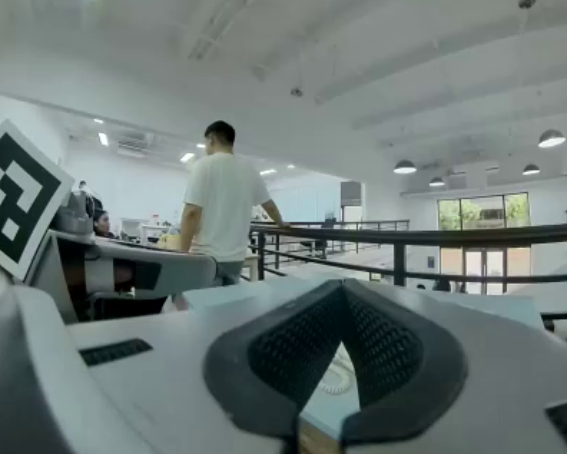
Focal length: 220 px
- How far away from the viewer does the spot at (375, 20) sit? (Unit: m)
- Estimated at 1.93 meters.
- Is the spot at (413, 42) at less than 0.93 meters from the camera? True or false?
- False
- Would you say the spot at (461, 238) sits under 0.35 meters away from the camera? True or false?
- False
- What's the spatial distance between the spot at (258, 192) and the spot at (375, 20)? (Unit: m)
- Straight line: 2.92 meters.
- So which is further, the spot at (335, 30) or the spot at (368, 108)?
- The spot at (368, 108) is the more distant one.
- Judging from the image, how far is the spot at (461, 238) from the spot at (413, 42)? (Unit: m)
- Somewhere around 3.36 meters.
- Guess how far the spot at (380, 12) is from the lens. (Unit: m)
- Looks like 1.77 meters.
- From where this photo was taken, how far away is the spot at (258, 192)? (Unit: m)
- Looks like 1.60 meters.
